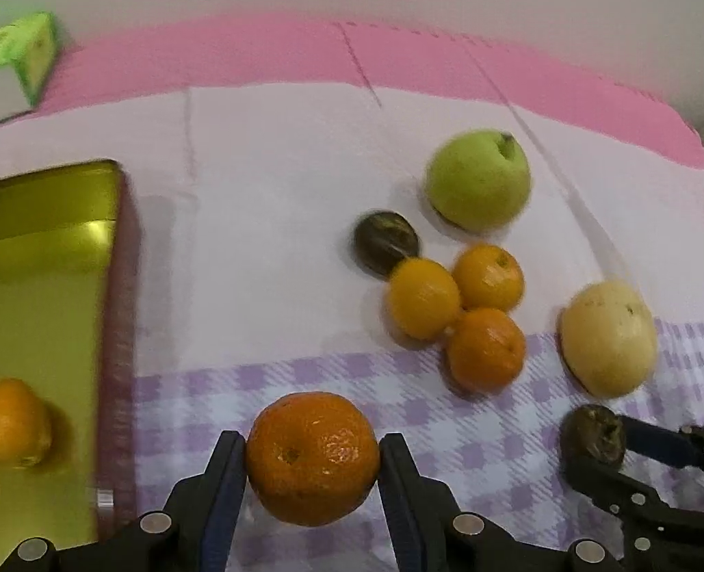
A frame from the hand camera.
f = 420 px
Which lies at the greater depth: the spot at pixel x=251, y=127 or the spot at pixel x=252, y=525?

spot at pixel x=251, y=127

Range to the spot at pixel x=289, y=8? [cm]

38.6

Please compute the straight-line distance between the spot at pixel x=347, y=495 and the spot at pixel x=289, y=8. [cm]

46.5

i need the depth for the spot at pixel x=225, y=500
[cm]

8.3

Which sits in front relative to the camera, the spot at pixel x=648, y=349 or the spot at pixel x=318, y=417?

spot at pixel x=318, y=417

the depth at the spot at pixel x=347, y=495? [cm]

9.8

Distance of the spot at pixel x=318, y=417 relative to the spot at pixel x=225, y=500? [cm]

3.2

